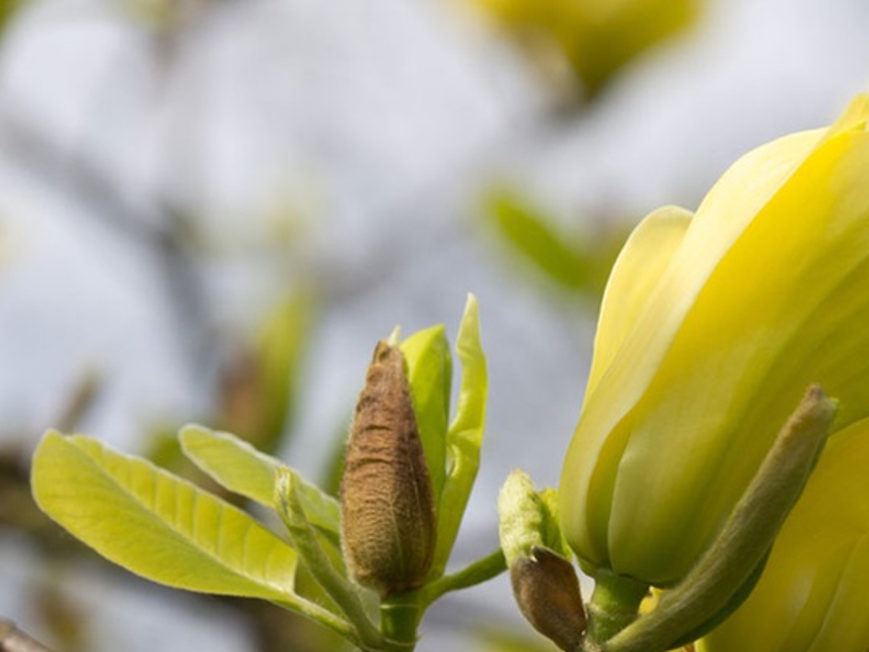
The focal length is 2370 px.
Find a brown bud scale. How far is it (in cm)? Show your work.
Position in the image: (386, 485)
Edges: (383, 343), (389, 596)
Span in the image = √((389 − 383)² + (596 − 343)²) = 253 px
True span ≈ 3.2 cm
Distance from the camera = focal length × true span ÷ span in the image = 2370 × 3.2 ÷ 253 = 30.0 cm
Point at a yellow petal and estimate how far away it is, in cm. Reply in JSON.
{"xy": [798, 328], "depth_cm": 29.0}
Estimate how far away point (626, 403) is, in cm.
29.8
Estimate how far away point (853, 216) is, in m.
0.288
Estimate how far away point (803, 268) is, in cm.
29.0
